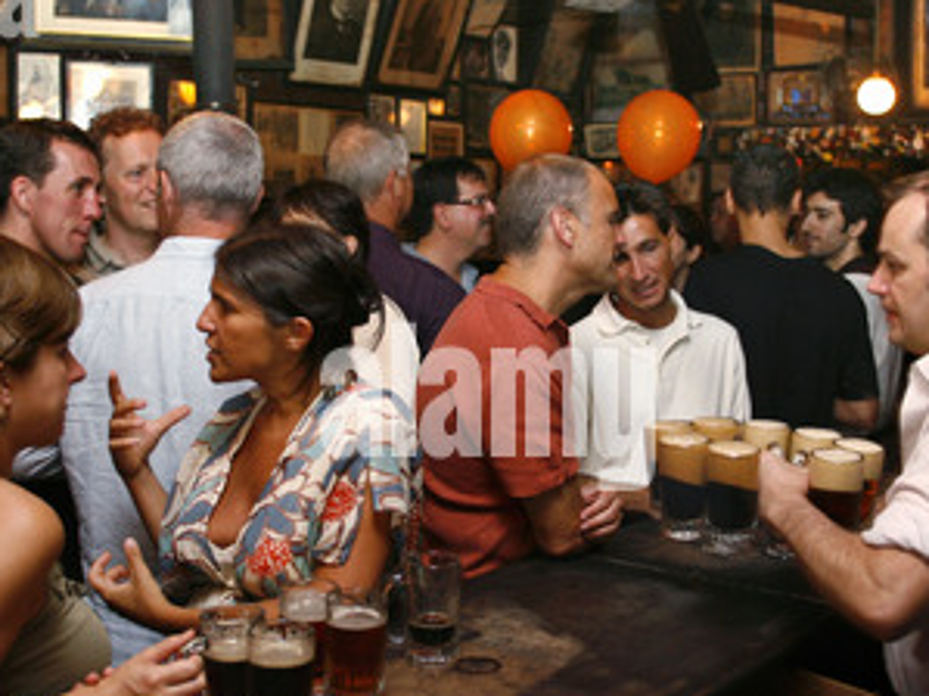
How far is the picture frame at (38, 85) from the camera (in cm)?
552.7
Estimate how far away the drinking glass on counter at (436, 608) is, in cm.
198.0
